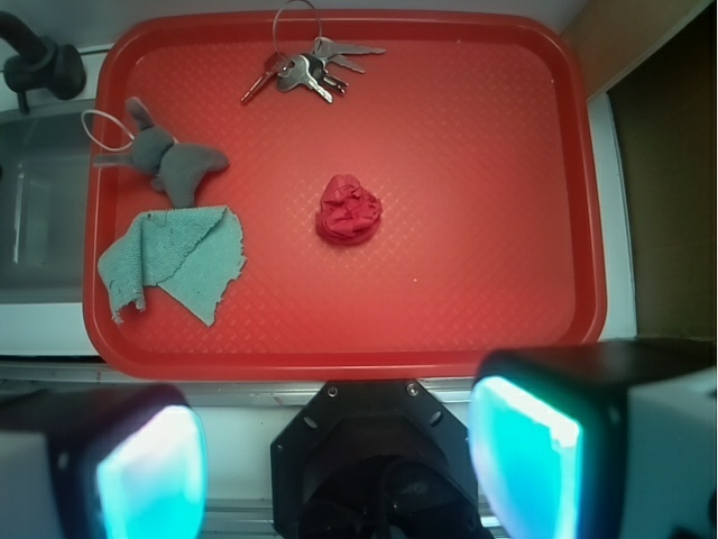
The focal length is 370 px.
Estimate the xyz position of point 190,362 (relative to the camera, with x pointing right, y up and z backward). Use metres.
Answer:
(-0.114, -0.066, -0.276)

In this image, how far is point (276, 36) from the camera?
0.309 m

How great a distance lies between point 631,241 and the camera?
0.303 m

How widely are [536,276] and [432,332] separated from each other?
0.321 feet

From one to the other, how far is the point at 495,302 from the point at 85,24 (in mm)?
426

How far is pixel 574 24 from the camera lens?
302mm

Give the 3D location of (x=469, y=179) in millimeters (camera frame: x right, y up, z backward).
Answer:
(107, 79, -304)

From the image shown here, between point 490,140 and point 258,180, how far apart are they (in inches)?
7.78

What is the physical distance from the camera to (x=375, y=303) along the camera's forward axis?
29.2 centimetres

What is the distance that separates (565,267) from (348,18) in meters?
0.278

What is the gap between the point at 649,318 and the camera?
0.290 metres

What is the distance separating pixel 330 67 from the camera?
31.2cm

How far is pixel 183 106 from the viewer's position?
304 millimetres

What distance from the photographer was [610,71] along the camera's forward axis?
0.277 m

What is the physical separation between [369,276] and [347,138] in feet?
0.381

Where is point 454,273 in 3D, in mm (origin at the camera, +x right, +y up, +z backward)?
(91, 1, -295)

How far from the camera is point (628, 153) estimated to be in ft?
0.990

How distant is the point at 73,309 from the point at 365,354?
0.795 feet
